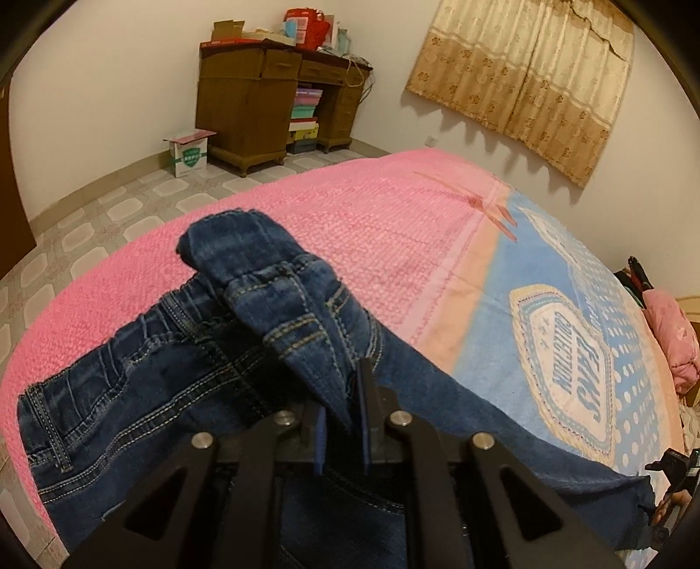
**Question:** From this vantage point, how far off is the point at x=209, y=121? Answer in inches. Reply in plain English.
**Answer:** The depth of the point at x=209, y=121 is 48.6 in.

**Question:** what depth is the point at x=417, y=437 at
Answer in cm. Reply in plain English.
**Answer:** In this image, the depth of the point at x=417, y=437 is roughly 6.7 cm.

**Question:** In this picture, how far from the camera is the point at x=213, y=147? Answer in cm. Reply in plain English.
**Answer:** The point at x=213, y=147 sits 132.1 cm from the camera.

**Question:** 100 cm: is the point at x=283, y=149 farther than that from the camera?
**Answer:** Yes.

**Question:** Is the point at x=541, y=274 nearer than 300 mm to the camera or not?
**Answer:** No.

